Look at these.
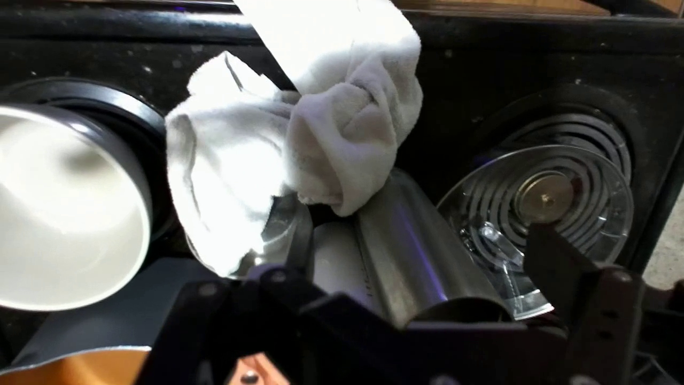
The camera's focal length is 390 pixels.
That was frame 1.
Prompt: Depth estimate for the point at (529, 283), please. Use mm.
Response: Around 467 mm

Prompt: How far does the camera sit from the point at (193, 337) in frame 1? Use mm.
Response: Around 90 mm

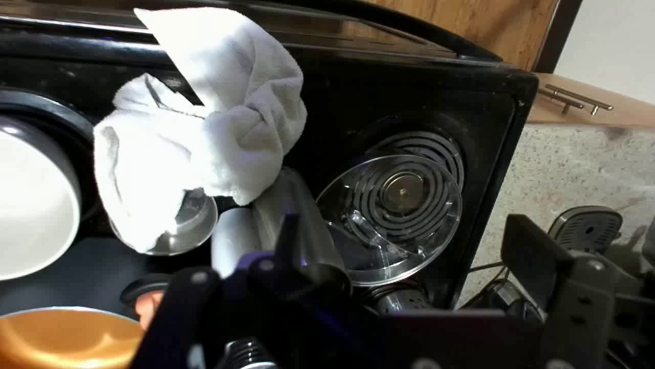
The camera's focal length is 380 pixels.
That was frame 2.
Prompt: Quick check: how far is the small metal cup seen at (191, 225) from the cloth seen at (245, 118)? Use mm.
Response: Around 160 mm

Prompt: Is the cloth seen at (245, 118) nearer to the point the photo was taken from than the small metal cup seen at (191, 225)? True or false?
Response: True

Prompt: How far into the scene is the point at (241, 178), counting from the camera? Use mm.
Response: Around 380 mm

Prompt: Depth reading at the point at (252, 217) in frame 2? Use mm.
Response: Around 459 mm

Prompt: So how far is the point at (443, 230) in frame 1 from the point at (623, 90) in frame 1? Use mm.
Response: Around 263 mm

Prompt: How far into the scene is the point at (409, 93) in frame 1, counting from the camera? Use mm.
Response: Around 338 mm

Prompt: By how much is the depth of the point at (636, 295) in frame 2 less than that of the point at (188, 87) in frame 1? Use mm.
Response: 205 mm

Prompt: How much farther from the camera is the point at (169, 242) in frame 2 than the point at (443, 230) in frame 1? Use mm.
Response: 155 mm

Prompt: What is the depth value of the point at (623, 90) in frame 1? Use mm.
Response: Around 389 mm

